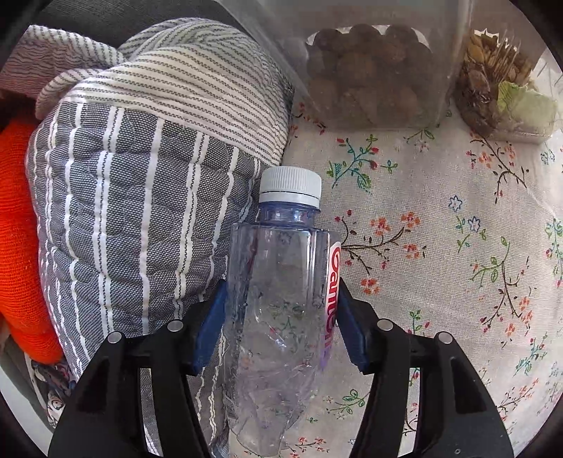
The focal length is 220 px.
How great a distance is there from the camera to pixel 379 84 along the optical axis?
0.311ft

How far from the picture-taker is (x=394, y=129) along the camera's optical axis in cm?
11.1

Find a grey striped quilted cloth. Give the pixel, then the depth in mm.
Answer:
[141,176], 67 mm

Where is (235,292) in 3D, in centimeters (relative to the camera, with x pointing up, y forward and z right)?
(-2.8, 9.4, -2.1)

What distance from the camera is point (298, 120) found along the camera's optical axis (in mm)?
140

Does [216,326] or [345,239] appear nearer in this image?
[216,326]

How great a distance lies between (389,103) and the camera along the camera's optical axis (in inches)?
4.11

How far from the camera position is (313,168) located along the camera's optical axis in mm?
134

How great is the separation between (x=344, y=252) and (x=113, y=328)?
12.9cm

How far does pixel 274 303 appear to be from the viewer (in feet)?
0.288

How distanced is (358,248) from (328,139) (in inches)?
2.81

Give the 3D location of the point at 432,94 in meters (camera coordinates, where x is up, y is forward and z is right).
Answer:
(0.080, 0.086, 0.089)

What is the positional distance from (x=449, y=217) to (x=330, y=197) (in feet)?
0.246

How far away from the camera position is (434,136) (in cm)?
10.0

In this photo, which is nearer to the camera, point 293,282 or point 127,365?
point 127,365

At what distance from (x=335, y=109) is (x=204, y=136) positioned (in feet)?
0.296

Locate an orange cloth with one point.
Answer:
[21,247]

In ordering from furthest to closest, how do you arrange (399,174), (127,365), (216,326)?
1. (399,174)
2. (216,326)
3. (127,365)

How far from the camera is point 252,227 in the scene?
0.299 ft
